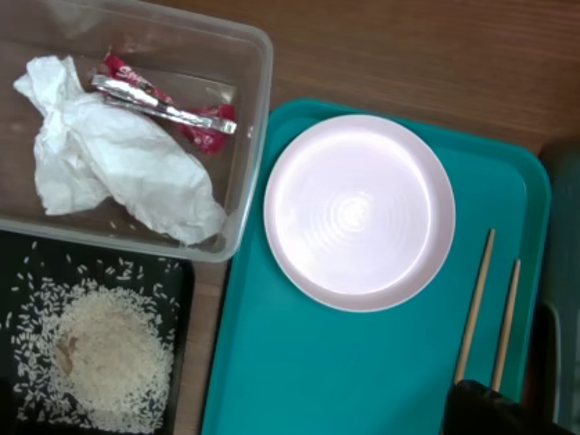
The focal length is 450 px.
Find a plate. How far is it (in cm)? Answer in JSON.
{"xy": [359, 193], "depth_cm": 44.4}
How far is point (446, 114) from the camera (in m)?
0.463
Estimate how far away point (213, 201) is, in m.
0.400
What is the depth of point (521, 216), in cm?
46.2
